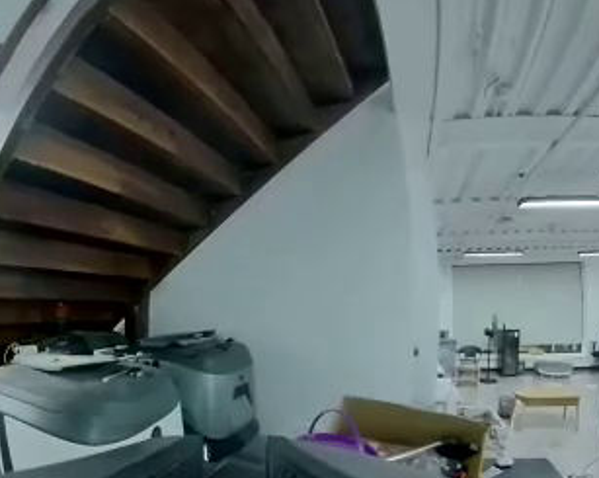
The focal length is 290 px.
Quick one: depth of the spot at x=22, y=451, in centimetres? I'd estimate 35.5 centimetres.
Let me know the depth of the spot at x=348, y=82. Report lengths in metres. It's about 1.477 metres away.
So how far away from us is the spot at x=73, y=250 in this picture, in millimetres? Estimated at 1248 millimetres.
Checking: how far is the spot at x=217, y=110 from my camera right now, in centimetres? 116.5 centimetres.
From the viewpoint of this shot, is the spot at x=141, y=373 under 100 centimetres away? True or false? True
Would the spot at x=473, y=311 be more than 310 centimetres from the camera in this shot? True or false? True
